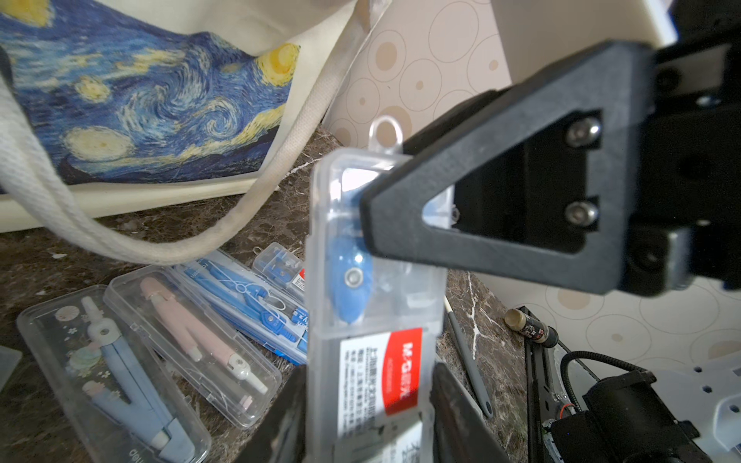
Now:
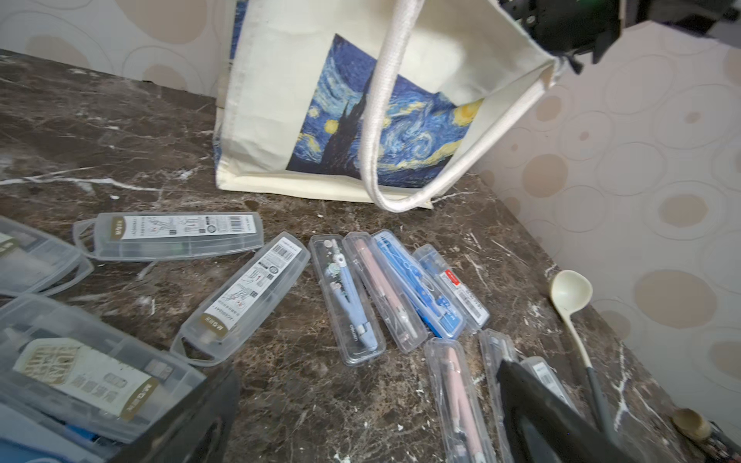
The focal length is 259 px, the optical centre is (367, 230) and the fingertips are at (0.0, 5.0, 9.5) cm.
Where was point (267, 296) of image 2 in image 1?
out of view
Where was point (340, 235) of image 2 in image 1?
[102, 284]
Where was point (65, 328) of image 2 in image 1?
out of view
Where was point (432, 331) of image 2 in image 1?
[289, 363]
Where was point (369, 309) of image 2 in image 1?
[176, 393]
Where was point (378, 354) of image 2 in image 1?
[202, 457]
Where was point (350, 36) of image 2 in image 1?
out of view
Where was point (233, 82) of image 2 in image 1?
out of view
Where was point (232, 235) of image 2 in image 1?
out of view
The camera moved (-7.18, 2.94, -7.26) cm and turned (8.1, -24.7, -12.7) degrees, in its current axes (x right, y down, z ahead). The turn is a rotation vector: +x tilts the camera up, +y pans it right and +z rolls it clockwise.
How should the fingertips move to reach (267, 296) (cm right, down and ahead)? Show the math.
Match in image 1: out of view, so can't triangulate
Depth ≈ 23.2 cm
Right of the camera ≈ -9.0 cm
Down from the camera ≈ 5.5 cm
From the fingertips = (right, down, depth) - fingertips = (-9.0, 5.5, 23.2) - (0.0, 5.0, 9.5) = (-9.0, 0.5, 13.7) cm
If I closed now, would that point be between the fingertips? no
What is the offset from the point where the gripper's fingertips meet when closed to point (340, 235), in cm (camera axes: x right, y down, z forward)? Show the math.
Match in image 1: (102, 284)
Lens distortion: small
Corrected for the turn = (102, 284) rotated by (-8.1, 24.7, 12.7) degrees = (257, 269)
Parallax in x = 257 - 340 = -83 px
Pixels from centre = 257 - 367 = -110 px
Depth = (focal length * move right - pixels from centre * move ahead) / parallax = (259 * (-7.18) - (-110) * (-7.26)) / (-83) = (-1859.62 - 798.6) / (-83) = -2658.22 / (-83) = 32.0 cm
Right of the camera = (x - centre x) * depth / focal length = (340 - 367) * 32.0 / 259 = -3.3 cm
Down from the camera = (y - centre y) * depth / focal length = (235 - 230) * 32.0 / 259 = 0.6 cm
From the fingertips = (right, down, depth) - fingertips = (-3.3, 0.6, 32.0) - (0.0, 5.0, 9.5) = (-3.3, -4.4, 22.5) cm
If I closed now, would that point be between the fingertips? no
